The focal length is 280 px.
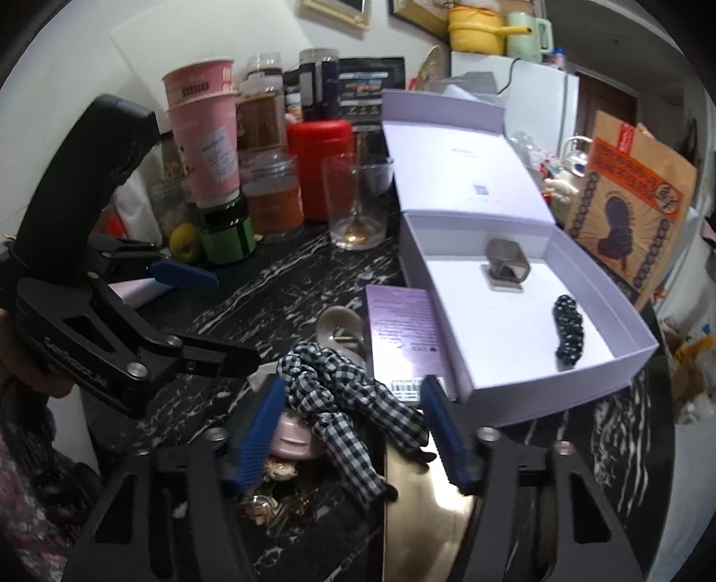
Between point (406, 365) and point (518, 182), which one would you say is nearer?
point (406, 365)

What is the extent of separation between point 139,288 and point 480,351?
1.222 ft

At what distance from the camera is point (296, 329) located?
244mm

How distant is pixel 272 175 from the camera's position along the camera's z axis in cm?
30.5

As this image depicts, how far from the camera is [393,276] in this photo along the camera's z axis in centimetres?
29.9

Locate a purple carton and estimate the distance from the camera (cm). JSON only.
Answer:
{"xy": [401, 331], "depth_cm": 17.1}

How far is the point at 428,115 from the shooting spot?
0.37 m

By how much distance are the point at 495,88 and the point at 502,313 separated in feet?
1.89

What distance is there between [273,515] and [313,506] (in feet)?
0.10

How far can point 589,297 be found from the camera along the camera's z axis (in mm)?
233

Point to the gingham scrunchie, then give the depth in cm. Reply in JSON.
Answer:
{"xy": [345, 394], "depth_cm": 12.9}

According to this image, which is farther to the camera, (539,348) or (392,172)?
(392,172)

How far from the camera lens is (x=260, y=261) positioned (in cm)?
33.1

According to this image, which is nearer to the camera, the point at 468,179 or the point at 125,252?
the point at 125,252

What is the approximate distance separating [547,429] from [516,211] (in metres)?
0.26

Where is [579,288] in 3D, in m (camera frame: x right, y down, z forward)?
(0.276, -0.020, 0.251)

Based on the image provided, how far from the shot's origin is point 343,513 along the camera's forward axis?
12.9cm

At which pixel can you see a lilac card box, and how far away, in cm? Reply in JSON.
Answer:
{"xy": [528, 403], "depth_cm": 14.4}

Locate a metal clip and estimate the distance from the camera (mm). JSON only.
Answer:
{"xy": [506, 267], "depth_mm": 273}

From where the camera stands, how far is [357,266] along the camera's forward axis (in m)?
0.32

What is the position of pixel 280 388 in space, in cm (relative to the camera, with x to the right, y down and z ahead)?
(-3.1, 3.6, 11.2)
